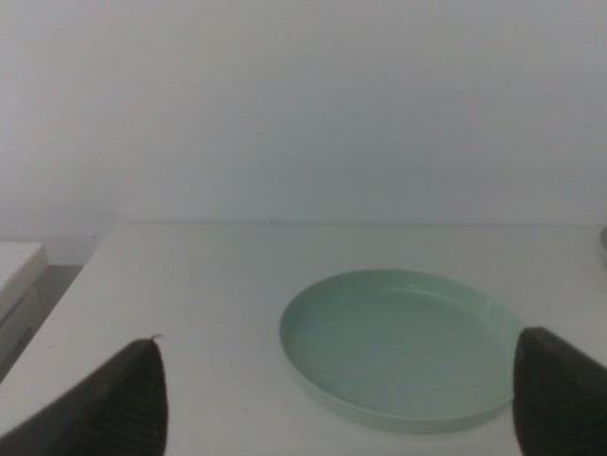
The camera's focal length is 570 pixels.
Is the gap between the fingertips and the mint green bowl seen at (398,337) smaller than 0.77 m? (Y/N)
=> Y.
